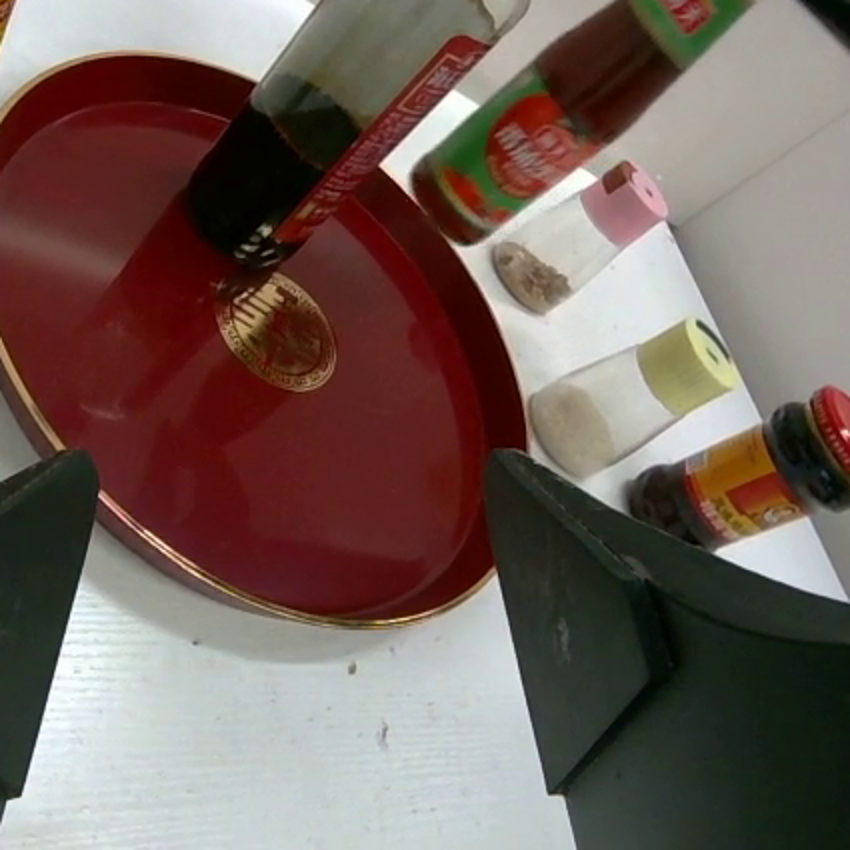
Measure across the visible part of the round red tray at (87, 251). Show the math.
True size ≈ 28.3 cm
Opposite edges: (22, 93), (459, 598)
Size in the image = sqrt((459 - 22)^2 + (598 - 93)^2) = 668 px
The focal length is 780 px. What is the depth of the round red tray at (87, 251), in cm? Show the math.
Distance = focal length * true size / size in the image = 780 * 28.3 / 668 = 33.0 cm
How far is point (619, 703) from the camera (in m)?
0.086
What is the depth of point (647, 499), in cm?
49.7
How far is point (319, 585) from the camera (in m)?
0.317
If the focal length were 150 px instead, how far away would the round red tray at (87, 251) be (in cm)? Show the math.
Distance = focal length * true size / size in the image = 150 * 28.3 / 668 = 6.4 cm
